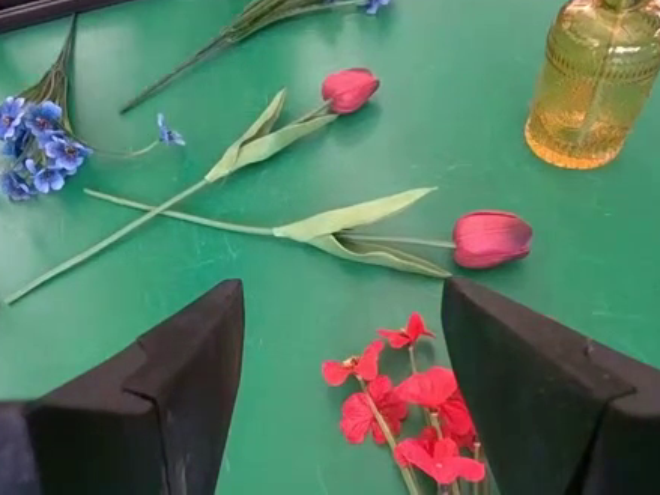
Q: What distance lies between the stem at (193, 188) and the tips of the gripper?
A: 0.29 m
Q: Give the two-axis move, ignoring depth, that centers the gripper on the vase at (614, 30).
A: right by 0.17 m, up by 0.06 m
Q: How far must the jaws travel forward to reach the level of the red tulip at (490, 233)?
A: 0.17 m
